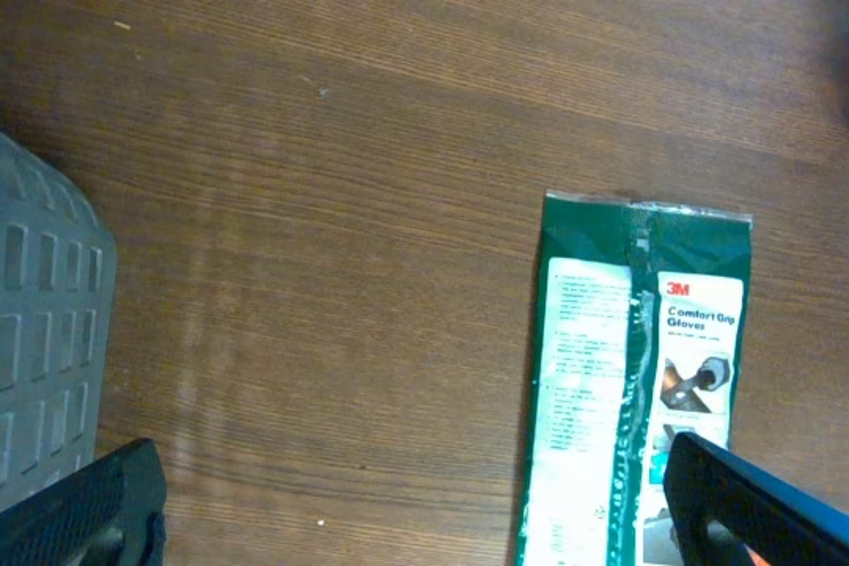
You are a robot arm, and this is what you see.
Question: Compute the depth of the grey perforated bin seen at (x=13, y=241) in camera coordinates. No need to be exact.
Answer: 0.20 m

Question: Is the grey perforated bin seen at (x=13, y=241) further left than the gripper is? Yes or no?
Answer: yes

